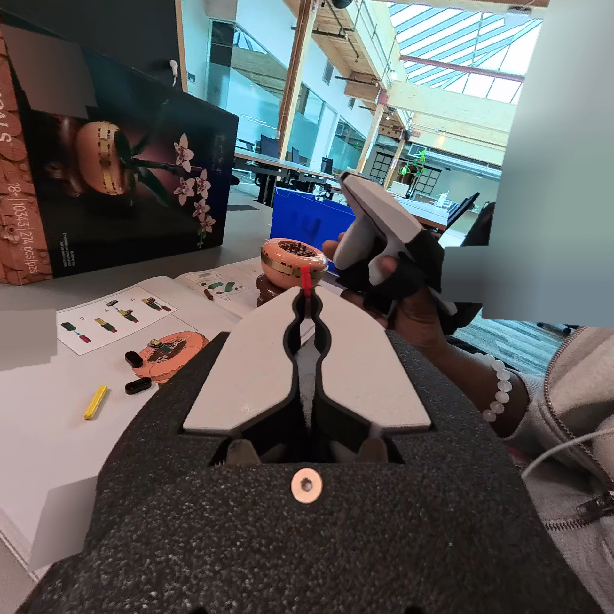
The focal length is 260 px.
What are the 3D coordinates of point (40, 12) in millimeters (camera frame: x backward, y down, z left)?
(-253, -289, 262)

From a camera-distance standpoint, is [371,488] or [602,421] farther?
[602,421]

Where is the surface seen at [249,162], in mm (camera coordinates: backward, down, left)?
(-2491, -1396, 552)

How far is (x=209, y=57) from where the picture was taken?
4214mm

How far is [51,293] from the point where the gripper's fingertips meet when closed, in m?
0.246

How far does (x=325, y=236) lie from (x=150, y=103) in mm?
283

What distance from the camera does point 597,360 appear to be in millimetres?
183

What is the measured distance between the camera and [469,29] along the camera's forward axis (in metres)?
4.238

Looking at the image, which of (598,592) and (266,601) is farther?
(598,592)

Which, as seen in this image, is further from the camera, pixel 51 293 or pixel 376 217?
pixel 51 293

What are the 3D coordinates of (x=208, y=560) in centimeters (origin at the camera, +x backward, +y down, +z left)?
(-4.1, 4.0, 1.6)

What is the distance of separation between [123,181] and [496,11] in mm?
4626

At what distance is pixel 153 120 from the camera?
0.870ft

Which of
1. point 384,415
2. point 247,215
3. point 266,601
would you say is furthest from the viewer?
point 247,215

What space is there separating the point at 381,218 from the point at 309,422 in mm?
151

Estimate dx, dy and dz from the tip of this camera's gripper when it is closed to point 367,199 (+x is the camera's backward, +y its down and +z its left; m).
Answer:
(-0.014, -0.057, -0.037)

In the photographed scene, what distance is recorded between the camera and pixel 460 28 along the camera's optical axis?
4.322 metres

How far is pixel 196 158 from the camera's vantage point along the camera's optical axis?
1.074 feet

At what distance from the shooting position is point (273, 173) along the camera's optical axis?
2.826m

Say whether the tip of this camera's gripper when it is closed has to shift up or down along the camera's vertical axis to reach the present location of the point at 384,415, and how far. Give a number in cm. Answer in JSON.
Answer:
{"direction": "down", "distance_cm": 3.7}

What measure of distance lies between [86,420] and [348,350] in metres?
0.164

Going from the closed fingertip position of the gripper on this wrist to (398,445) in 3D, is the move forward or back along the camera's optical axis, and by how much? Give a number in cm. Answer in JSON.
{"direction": "back", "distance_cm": 8.4}

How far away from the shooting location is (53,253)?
0.240m

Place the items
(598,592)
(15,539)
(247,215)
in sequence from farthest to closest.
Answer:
1. (247,215)
2. (598,592)
3. (15,539)

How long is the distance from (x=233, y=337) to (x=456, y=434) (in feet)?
0.237

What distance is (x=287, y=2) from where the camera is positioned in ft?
13.573

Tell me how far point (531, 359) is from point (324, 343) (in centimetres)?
276.9
